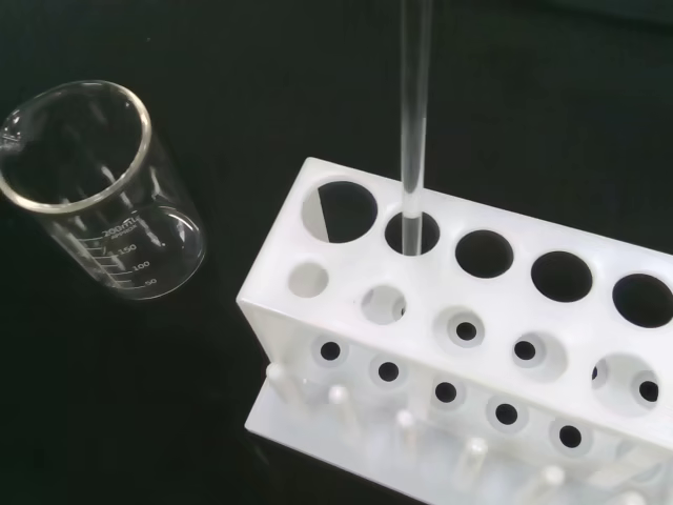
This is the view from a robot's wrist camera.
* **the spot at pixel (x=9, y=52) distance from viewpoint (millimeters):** 440
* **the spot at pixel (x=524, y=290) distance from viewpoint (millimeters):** 231
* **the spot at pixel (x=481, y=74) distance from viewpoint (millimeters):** 397
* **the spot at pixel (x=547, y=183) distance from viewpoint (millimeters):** 356
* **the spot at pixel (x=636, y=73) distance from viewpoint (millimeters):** 387
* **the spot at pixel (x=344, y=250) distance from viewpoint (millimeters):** 246
